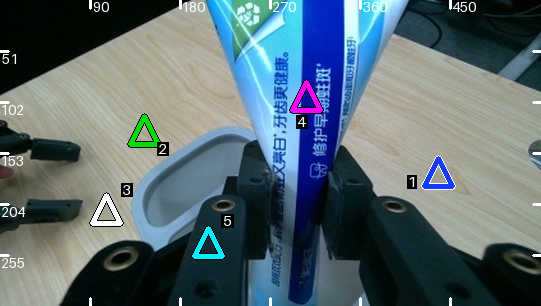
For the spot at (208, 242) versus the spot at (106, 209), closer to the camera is the spot at (208, 242).
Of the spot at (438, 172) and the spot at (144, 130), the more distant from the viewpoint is the spot at (144, 130).
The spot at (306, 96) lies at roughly 7 centimeters from the camera.
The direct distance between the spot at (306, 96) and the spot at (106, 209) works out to 26 centimeters.
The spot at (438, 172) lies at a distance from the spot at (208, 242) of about 26 centimeters.
